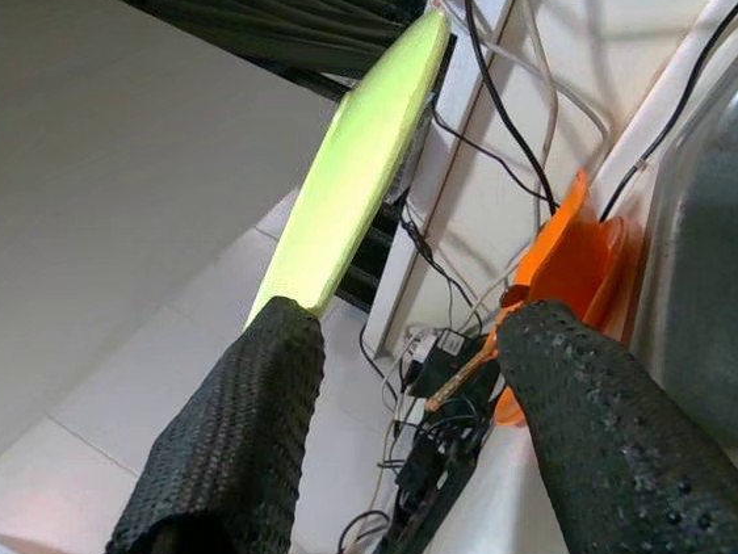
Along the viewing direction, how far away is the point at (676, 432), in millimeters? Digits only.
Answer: 61
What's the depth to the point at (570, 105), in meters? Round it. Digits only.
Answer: 0.55
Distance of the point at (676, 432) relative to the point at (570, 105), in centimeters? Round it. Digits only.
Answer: 56
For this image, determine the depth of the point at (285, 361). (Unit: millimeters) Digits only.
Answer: 79
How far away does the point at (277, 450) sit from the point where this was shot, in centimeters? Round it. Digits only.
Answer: 7
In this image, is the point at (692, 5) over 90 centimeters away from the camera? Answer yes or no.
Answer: no
